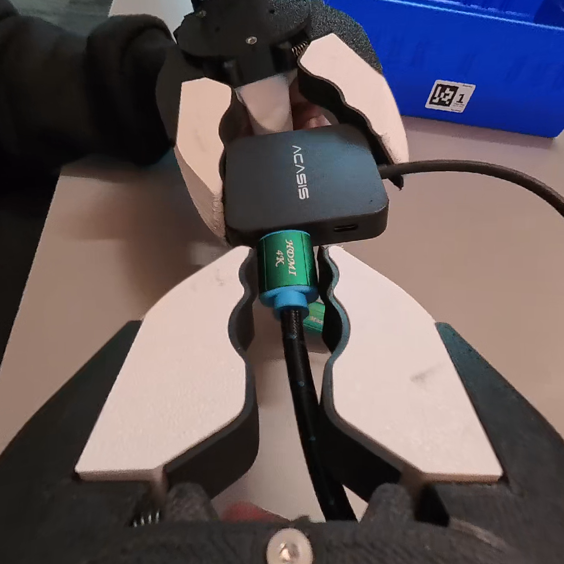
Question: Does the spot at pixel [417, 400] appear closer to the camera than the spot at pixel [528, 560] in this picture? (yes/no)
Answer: No

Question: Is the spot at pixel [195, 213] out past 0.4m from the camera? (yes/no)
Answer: No

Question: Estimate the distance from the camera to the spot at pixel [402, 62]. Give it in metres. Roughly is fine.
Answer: 0.37m

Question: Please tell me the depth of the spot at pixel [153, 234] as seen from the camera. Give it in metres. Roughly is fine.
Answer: 0.28m

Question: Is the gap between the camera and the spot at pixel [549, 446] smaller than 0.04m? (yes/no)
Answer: No

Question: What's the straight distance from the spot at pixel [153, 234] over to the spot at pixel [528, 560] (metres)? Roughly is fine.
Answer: 0.27m

